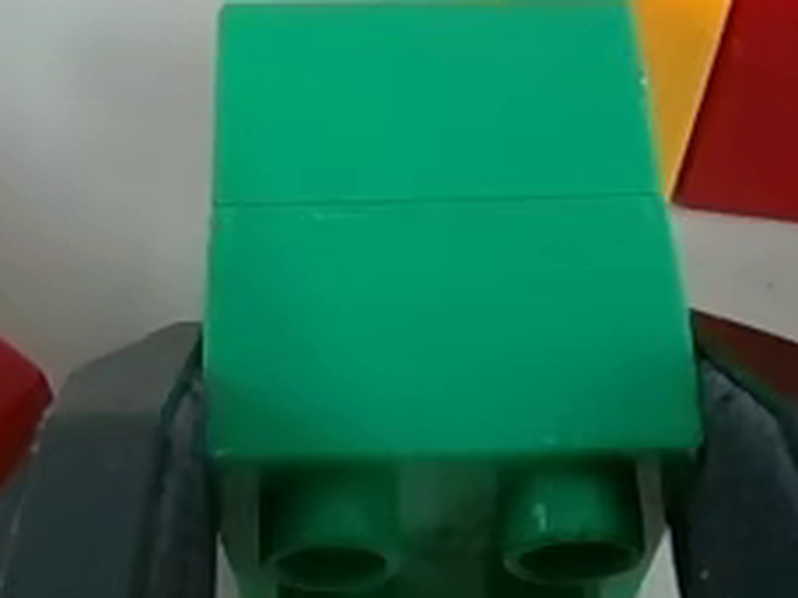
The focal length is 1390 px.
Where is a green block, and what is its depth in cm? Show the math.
Location: (449, 358)
Opposite edges: (207, 334), (686, 318)
Size in pixels = √((686 - 207)² + (334 - 318)²) = 479 px
Physical size ≈ 3.1 cm
Distance = focal length · physical size / size in pixels = 1390 · 3.1 / 479 = 9.0 cm
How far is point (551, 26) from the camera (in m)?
0.10
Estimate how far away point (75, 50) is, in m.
0.15
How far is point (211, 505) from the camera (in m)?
0.09
